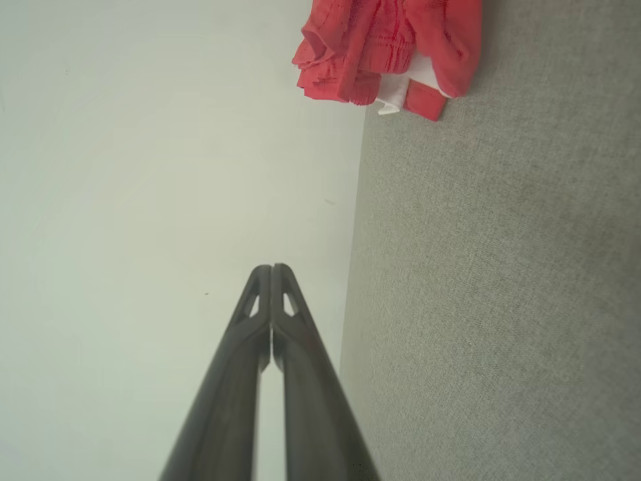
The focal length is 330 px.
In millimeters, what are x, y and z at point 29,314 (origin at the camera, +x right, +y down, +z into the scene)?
(-485, 122, 483)

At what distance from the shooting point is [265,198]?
1.770ft

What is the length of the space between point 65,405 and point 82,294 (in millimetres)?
229

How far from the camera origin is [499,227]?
0.180 m

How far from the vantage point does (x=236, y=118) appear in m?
0.491

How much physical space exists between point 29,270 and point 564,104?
65.6cm

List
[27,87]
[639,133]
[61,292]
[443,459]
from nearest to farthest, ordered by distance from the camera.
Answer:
1. [639,133]
2. [443,459]
3. [27,87]
4. [61,292]

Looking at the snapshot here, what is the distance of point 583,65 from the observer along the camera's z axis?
0.139 metres

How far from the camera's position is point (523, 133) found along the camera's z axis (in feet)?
0.550

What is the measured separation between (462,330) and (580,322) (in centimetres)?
7.4

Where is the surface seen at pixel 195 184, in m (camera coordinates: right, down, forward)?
(-0.197, -0.089, 0.508)

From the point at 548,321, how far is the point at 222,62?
0.483 metres

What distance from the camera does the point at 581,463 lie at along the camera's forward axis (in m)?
0.132

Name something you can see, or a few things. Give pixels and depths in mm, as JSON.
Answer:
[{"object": "garment", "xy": [392, 47], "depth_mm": 192}]

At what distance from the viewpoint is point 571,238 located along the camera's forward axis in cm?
14.2

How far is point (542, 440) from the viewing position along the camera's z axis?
0.493ft

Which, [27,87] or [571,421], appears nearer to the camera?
[571,421]
